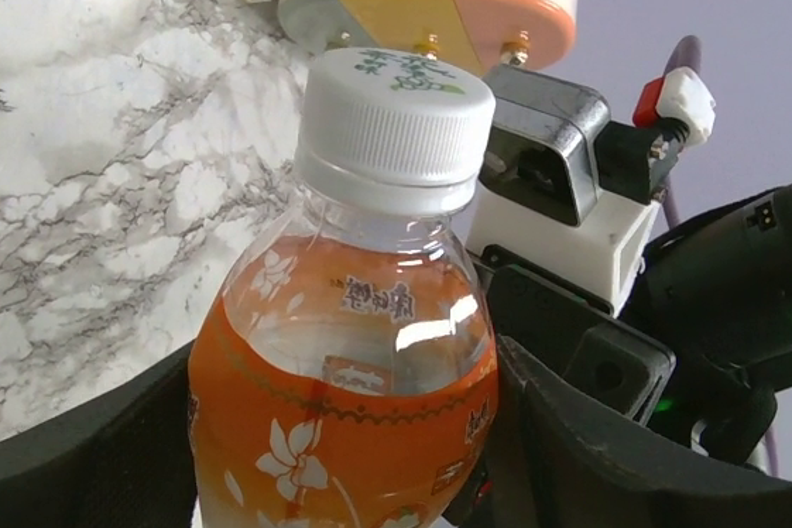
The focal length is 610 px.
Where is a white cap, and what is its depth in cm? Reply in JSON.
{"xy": [398, 109], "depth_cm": 9.2}
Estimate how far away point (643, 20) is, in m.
0.746
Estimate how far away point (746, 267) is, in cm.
21.1
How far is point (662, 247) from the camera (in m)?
0.241
